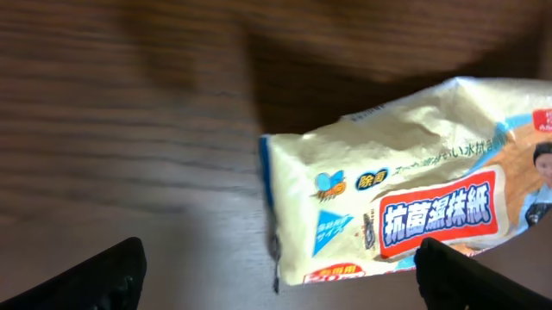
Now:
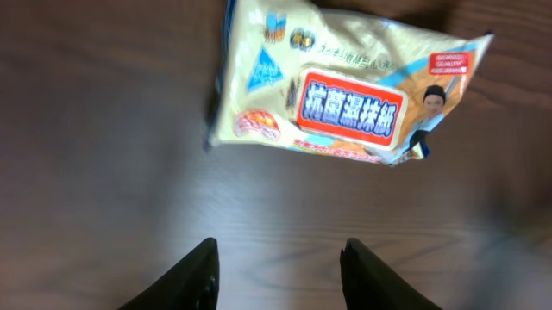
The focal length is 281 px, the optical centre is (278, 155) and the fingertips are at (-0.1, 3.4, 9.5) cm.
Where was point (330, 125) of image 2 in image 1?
[416, 236]
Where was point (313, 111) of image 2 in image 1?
[395, 233]
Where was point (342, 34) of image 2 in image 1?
[415, 145]
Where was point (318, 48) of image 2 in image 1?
[392, 173]
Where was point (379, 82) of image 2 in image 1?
[468, 172]
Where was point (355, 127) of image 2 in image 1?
[444, 226]
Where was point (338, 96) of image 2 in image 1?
[421, 207]
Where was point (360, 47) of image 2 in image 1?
[436, 140]
